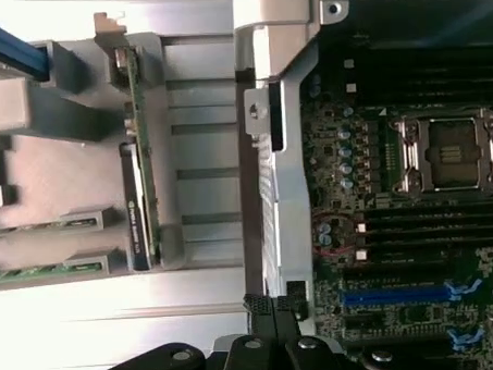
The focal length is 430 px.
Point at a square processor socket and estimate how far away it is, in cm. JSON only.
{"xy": [451, 149], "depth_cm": 36.5}
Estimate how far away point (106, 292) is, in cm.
37.3
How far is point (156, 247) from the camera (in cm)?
31.0
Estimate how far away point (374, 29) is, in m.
0.316
